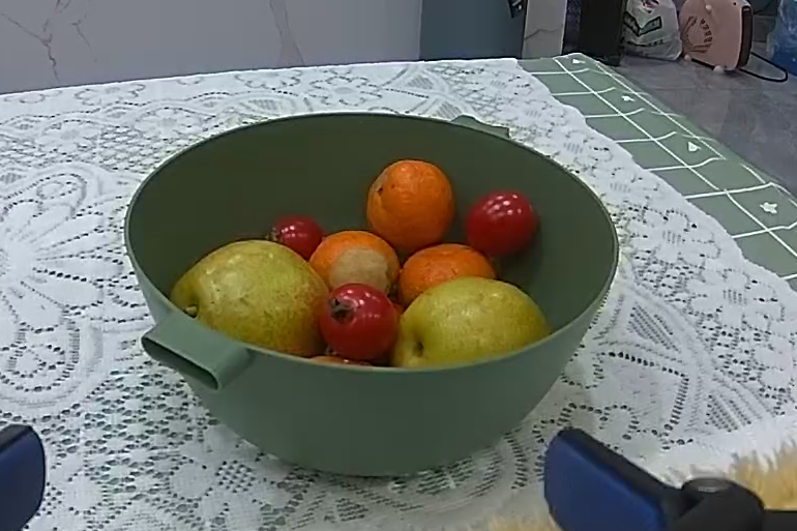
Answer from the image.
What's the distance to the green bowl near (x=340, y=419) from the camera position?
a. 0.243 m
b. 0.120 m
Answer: a
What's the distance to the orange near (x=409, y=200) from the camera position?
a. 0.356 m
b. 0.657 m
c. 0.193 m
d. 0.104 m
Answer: a
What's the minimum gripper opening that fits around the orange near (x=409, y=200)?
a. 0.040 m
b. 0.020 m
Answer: a
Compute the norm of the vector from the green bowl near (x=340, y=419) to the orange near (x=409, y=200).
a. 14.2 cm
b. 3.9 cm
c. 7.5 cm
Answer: a
